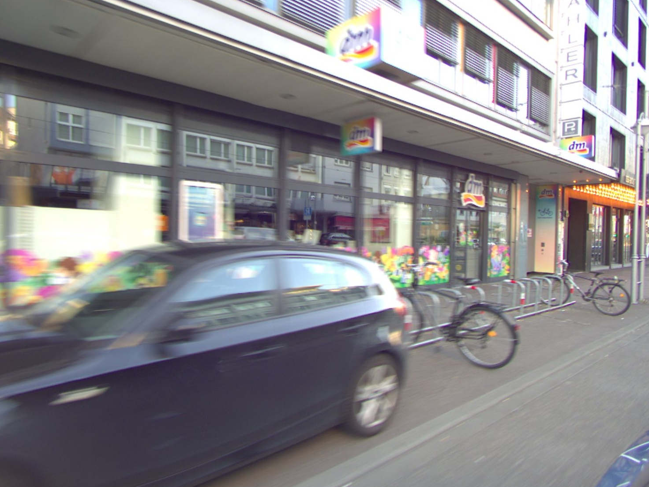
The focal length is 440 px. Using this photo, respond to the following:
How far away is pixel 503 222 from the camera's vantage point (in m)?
14.9

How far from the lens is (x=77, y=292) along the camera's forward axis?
307 centimetres

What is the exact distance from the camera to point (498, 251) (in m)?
13.9

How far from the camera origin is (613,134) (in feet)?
69.8

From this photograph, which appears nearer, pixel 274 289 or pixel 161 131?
pixel 274 289

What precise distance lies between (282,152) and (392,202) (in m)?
3.79

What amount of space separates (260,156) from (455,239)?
7604 mm

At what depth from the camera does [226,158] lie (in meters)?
9.34

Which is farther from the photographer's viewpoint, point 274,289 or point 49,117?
point 49,117

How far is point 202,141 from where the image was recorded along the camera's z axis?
25.7ft

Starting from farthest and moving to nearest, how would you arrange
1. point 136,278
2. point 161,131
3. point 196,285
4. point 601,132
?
1. point 601,132
2. point 161,131
3. point 196,285
4. point 136,278

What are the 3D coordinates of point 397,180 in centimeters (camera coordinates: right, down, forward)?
(169, -142, 1047)

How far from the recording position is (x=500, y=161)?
13.2m

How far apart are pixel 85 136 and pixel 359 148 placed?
4.81 meters

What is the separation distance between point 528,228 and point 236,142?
37.8 feet

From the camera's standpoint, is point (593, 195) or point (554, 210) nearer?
point (554, 210)

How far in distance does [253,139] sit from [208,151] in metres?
1.93

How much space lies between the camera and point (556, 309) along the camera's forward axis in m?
9.50

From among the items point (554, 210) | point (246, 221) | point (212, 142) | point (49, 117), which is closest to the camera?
point (49, 117)

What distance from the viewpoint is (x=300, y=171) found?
961cm

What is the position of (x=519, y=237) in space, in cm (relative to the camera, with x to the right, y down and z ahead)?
(619, -19, 1469)

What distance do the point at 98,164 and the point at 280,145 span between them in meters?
3.17

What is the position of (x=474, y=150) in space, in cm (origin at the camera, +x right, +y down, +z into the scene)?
(371, -225, 1138)
